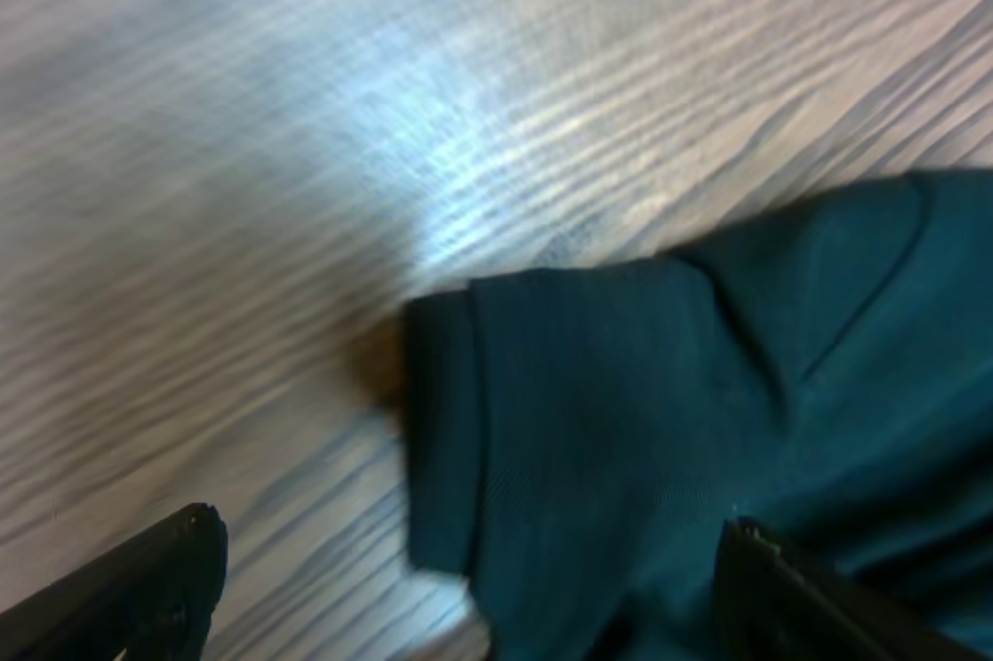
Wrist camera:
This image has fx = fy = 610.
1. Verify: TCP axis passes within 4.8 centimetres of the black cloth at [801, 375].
no
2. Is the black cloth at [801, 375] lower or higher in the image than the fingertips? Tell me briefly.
The black cloth at [801, 375] is higher in the image.
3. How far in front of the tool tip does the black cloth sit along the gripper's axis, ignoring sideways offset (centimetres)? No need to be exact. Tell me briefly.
About 7 centimetres along the axis.
